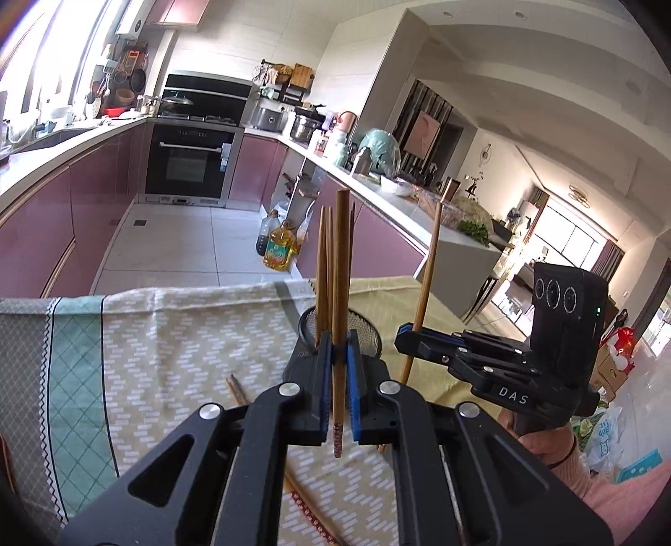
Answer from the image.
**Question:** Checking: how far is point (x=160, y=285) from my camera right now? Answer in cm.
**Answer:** 120.3 cm

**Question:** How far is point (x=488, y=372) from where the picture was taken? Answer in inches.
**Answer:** 5.0 in

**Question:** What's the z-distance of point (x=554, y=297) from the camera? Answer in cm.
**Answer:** 14.7 cm

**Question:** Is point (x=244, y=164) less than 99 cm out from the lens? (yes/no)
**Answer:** no

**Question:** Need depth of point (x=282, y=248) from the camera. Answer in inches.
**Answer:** 66.2 in

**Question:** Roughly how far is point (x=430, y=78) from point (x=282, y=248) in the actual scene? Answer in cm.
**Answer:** 299.6 cm

